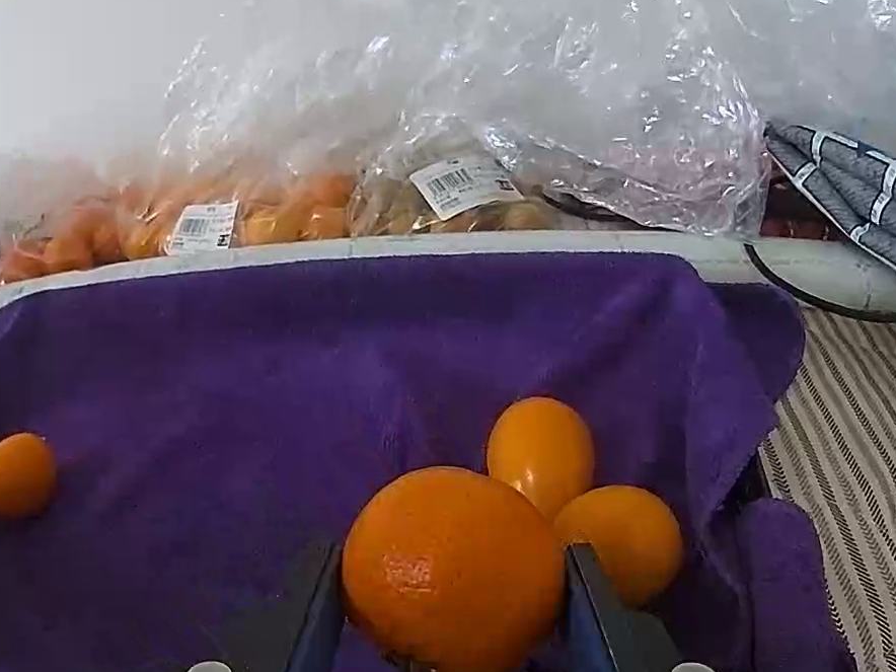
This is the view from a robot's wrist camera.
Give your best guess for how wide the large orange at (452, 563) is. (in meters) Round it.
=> 0.04 m
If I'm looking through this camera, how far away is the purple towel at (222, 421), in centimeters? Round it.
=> 23 cm
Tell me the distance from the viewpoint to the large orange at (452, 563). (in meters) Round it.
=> 0.10 m
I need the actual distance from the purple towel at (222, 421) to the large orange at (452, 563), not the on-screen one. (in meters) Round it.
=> 0.16 m
